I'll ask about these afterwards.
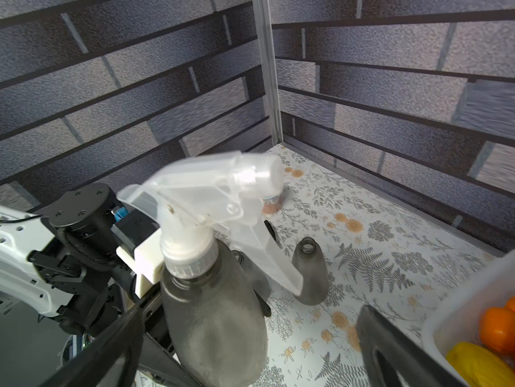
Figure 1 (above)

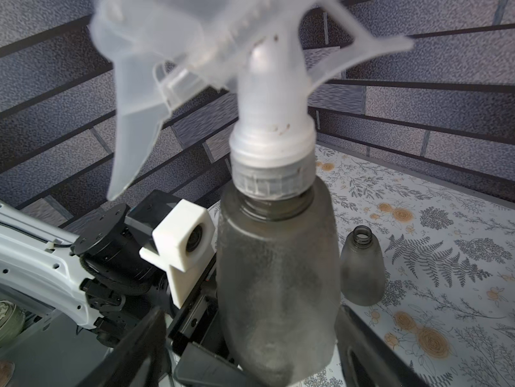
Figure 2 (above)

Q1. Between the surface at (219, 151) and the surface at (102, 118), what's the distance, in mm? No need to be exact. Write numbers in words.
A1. three hundred forty-six millimetres

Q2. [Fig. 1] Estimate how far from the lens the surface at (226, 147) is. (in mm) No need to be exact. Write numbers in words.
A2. eight hundred fifty millimetres

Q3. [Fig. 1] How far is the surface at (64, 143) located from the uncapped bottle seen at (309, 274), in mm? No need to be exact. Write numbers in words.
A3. six hundred sixty-three millimetres

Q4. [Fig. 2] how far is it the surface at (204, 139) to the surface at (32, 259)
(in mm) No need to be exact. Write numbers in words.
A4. five hundred thirty-six millimetres

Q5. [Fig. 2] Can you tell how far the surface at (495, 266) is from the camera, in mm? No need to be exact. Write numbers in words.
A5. four hundred millimetres

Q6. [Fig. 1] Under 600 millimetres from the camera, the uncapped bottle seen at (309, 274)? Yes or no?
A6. yes

